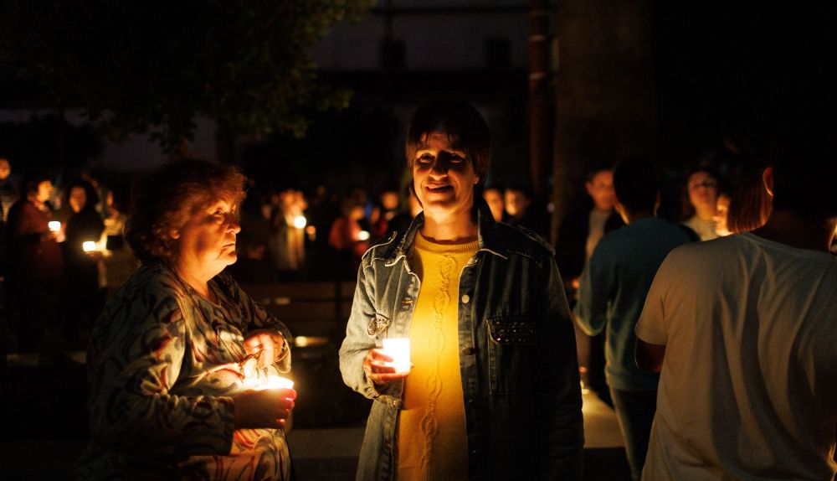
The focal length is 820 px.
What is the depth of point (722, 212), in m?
6.881
